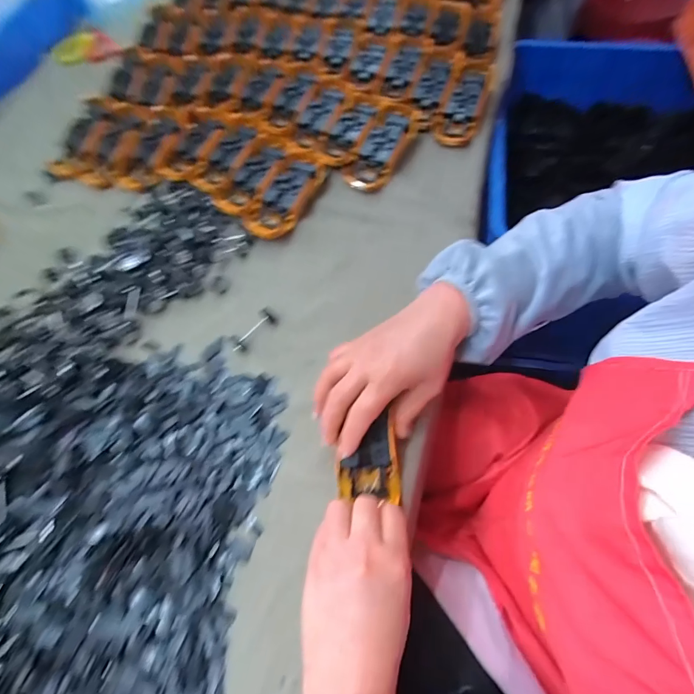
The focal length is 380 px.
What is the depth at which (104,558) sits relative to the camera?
321mm

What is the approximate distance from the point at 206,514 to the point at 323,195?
15.33 inches

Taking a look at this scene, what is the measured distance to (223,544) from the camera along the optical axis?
33.0 centimetres

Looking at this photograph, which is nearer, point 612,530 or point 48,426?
point 612,530

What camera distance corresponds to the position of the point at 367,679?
22.2cm

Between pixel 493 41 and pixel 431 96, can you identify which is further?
pixel 493 41

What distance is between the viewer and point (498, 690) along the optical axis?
344 millimetres

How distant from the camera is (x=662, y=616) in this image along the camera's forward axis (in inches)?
6.80

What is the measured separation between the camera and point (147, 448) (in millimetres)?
368

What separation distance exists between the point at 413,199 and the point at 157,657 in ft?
1.702

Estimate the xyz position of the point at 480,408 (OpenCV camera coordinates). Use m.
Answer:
(0.162, 0.073, 0.456)

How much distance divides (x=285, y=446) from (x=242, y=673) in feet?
0.549

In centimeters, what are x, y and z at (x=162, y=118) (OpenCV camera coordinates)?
(-26.3, -32.7, 53.5)

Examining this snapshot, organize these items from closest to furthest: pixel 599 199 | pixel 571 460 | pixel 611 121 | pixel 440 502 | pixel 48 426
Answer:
pixel 571 460, pixel 599 199, pixel 48 426, pixel 440 502, pixel 611 121

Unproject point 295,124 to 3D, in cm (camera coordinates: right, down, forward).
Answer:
(-7.2, -31.7, 52.9)

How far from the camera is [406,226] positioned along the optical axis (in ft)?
1.555

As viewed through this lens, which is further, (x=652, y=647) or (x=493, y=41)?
(x=493, y=41)

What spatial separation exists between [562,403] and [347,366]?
0.930 feet

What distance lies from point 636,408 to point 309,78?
0.580 metres

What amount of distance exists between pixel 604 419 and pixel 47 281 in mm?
581

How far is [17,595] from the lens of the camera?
318 mm

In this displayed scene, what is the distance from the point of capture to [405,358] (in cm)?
30.7

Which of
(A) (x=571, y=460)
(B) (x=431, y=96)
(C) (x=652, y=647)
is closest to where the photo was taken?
(C) (x=652, y=647)
